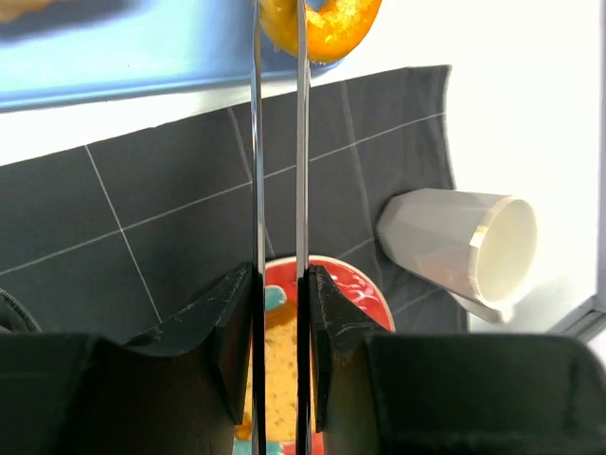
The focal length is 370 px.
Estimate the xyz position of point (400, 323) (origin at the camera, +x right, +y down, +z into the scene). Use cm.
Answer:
(10.7, 9.5, 38.0)

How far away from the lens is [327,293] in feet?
0.357

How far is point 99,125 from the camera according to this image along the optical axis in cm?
22.8

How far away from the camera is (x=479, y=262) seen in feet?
1.025

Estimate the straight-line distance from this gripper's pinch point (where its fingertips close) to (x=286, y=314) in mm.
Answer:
146

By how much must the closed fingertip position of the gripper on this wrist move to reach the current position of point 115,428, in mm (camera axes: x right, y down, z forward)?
(-16, 7, -105)

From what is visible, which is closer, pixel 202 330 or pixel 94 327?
pixel 202 330

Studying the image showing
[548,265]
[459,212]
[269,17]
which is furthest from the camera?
[548,265]

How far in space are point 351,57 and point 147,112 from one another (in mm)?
169

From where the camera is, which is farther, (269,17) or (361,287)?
(361,287)

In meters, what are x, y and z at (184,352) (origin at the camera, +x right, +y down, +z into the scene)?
(-0.019, 0.020, 0.062)

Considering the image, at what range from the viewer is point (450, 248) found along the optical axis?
0.860ft

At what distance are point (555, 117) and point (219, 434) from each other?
1.725 ft

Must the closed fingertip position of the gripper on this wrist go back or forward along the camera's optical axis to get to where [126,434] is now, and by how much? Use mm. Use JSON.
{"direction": "back", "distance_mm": 102}

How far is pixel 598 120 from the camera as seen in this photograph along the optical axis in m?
0.493

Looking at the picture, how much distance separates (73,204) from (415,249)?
0.245 meters

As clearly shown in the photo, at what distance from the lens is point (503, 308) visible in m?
0.269

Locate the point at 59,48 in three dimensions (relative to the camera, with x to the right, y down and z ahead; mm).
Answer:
(-136, -104, 211)

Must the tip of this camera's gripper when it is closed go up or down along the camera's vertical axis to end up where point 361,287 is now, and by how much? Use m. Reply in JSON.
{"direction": "down", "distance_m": 0.032}

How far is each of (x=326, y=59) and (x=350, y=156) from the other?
108 mm

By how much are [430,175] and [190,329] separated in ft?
1.081

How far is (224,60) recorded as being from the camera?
25.4 cm

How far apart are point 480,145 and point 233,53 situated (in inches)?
10.93

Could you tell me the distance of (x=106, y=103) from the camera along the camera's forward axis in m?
0.228

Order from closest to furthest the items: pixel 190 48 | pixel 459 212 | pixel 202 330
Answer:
pixel 202 330, pixel 190 48, pixel 459 212

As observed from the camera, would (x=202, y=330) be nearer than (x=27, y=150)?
Yes

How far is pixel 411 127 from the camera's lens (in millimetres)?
343
